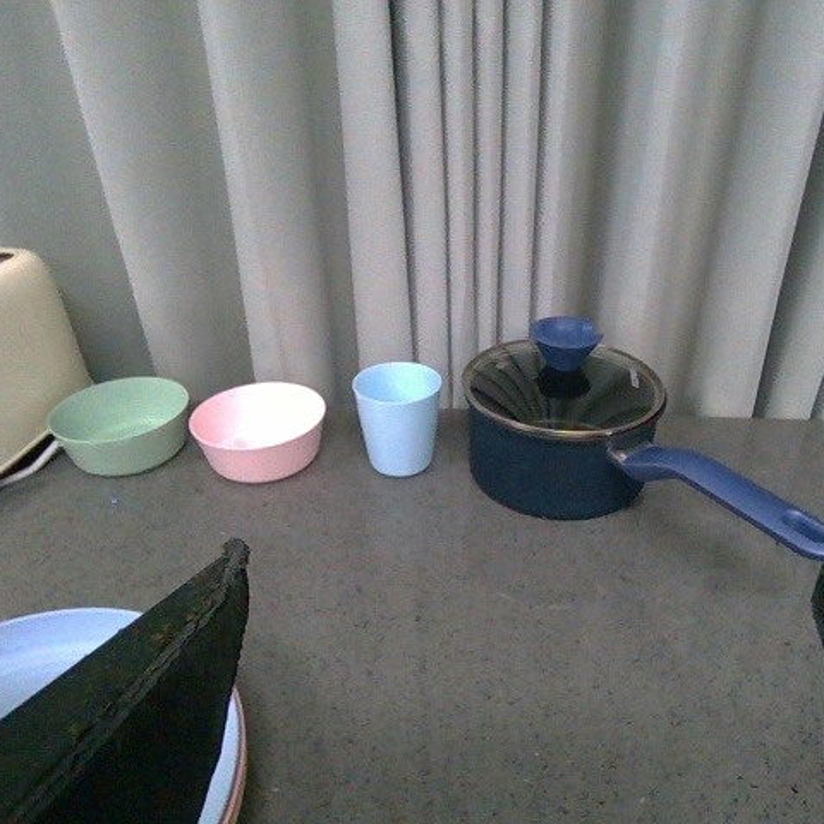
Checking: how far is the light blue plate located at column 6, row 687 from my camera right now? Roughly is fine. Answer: 384 millimetres
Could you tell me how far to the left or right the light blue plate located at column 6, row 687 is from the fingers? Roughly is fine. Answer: Left by 271 millimetres
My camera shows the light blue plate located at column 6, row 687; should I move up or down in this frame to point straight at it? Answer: Down
